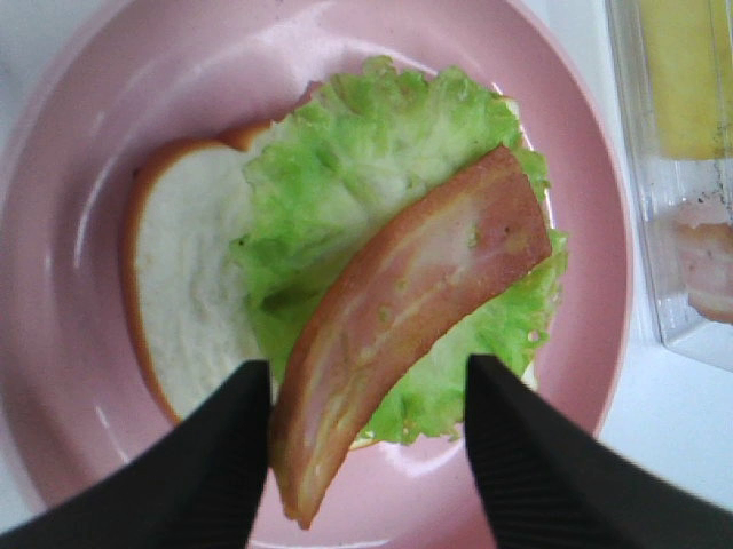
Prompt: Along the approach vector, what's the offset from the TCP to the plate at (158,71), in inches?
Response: 2.3

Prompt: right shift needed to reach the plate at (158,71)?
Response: no

